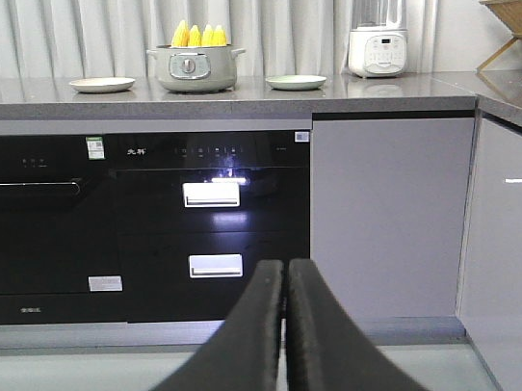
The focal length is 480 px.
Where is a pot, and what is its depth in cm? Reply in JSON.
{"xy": [192, 69], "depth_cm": 138.6}
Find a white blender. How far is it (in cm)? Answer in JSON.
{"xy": [378, 36], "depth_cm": 168.1}
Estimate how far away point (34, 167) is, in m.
1.385
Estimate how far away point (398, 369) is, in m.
0.074
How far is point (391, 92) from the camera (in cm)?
140.2
